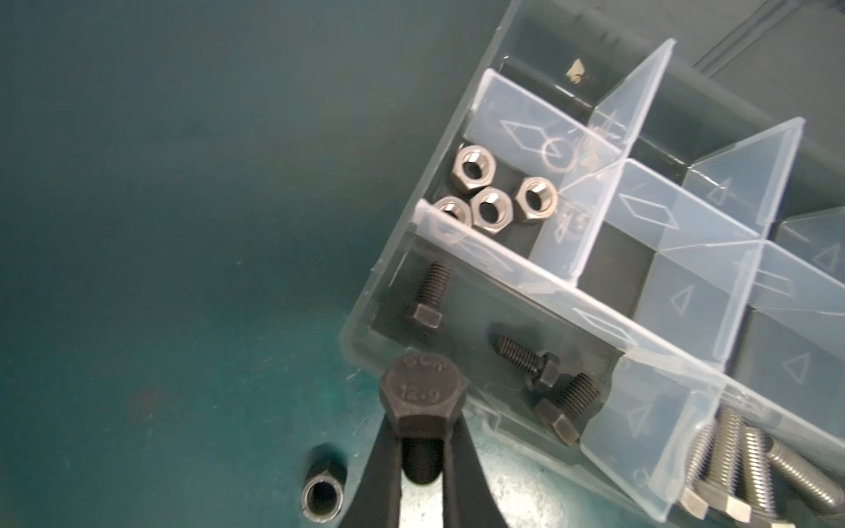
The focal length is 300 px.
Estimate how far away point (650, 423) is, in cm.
14.4
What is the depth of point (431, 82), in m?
0.189
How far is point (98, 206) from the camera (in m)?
0.166
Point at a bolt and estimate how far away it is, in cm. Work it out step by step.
Location: (541, 367)
Edge pixels: (502, 357), (558, 376)
Span in the image = sqrt((558 - 502)**2 + (376 - 357)**2) = 59 px
Physical span ~ 3.1 cm
Distance from the camera = focal length * physical span / span in the image = 300 * 3.1 / 59 = 15.8 cm
